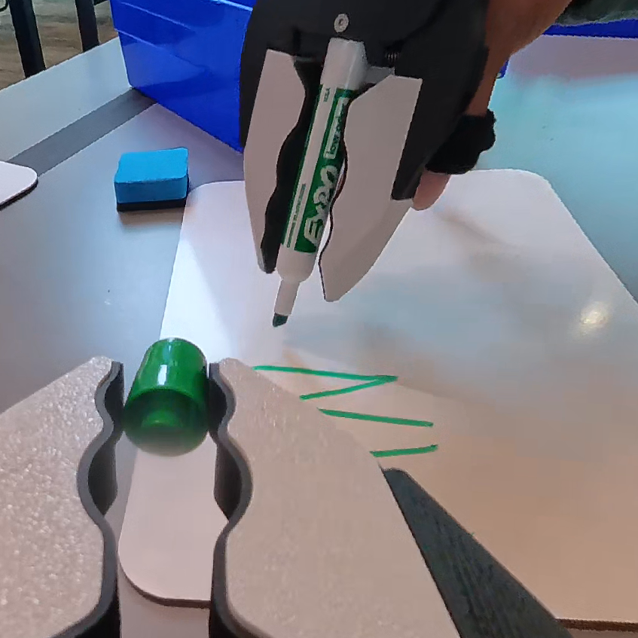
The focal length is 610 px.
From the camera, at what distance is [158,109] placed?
1.886 ft

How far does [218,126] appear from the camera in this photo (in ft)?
1.667

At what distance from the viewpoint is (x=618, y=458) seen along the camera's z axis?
260 mm

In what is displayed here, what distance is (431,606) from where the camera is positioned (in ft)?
0.244

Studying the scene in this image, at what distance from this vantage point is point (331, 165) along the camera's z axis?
0.267 m

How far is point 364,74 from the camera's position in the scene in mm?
256

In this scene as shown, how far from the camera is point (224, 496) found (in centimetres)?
10.1

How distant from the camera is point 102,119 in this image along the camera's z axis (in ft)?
1.820

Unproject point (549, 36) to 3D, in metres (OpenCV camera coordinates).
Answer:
(0.208, -0.271, 0.728)

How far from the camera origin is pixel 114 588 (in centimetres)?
6.7
